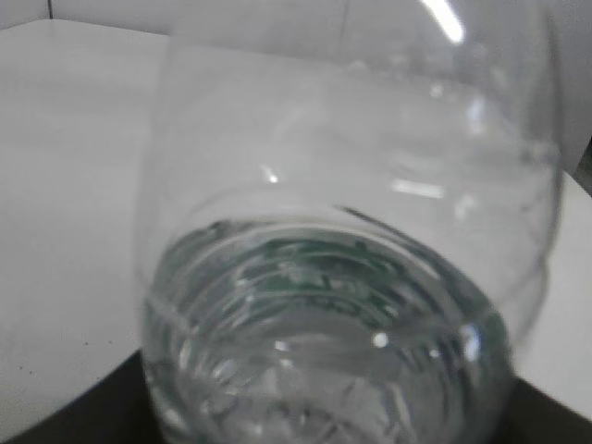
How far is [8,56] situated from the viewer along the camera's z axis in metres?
0.369

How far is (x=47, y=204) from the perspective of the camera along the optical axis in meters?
0.208

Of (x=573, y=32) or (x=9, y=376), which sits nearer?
(x=9, y=376)

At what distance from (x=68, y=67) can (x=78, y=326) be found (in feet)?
0.939

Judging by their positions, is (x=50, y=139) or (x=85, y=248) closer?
(x=85, y=248)

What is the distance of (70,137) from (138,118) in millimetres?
46

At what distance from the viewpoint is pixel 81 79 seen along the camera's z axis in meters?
0.350

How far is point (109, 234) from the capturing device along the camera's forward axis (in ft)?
0.638

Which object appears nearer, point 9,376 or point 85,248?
point 9,376

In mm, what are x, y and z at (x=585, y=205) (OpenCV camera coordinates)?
(172, -1, 273)

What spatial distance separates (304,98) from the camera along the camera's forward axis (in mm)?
348

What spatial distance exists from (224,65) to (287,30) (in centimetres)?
7.4

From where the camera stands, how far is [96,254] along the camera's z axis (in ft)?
0.600

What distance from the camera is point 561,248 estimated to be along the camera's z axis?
0.763 feet

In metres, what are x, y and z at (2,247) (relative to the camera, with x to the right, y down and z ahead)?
(-0.116, 0.016, 0.181)

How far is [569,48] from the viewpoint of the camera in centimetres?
41.1

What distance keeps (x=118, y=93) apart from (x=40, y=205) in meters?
0.152

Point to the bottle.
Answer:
(351,278)
